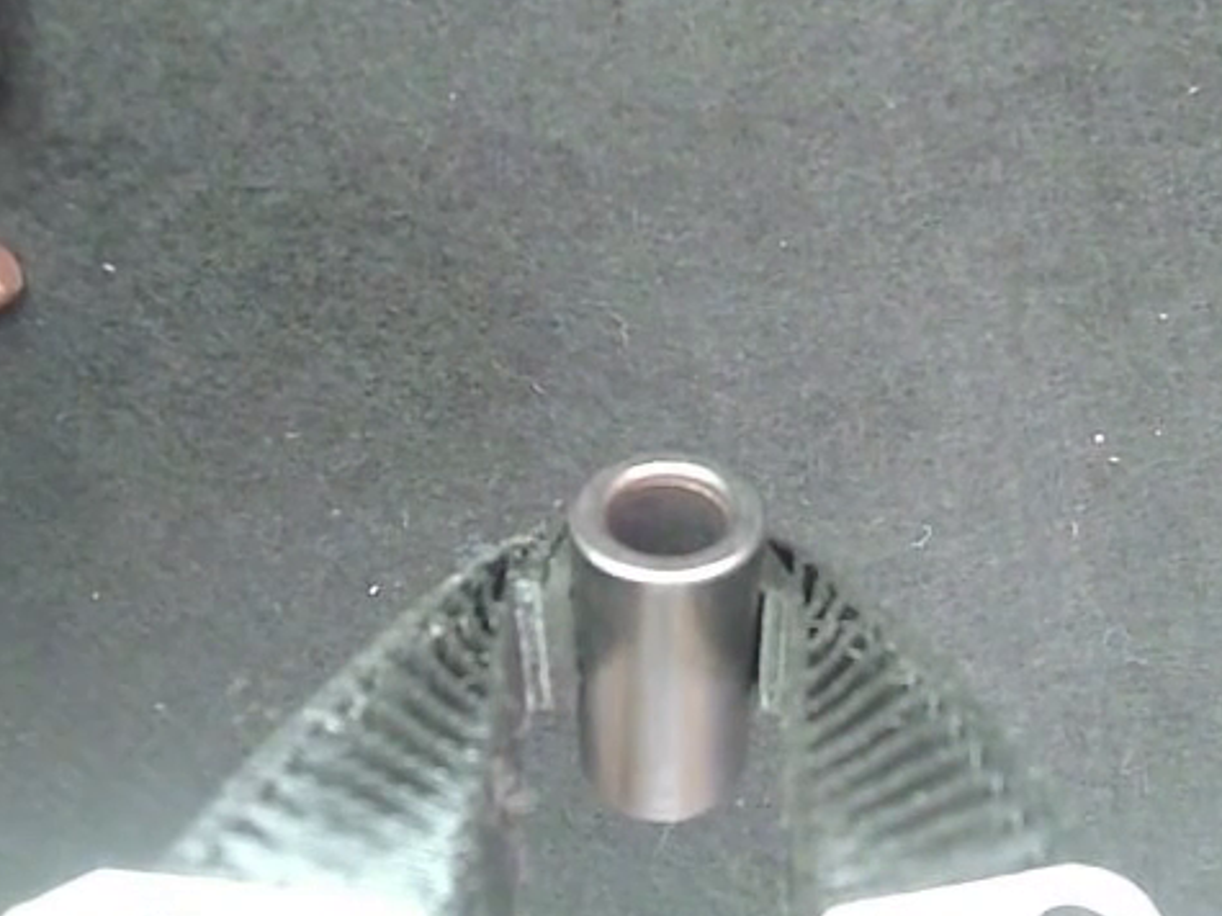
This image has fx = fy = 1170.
**real length of the single dark sleeve? I need it in inches.**
1.6 in

**Teleop here, how wide is the single dark sleeve so I can set the jaws? I need it in inches.**
0.8 in

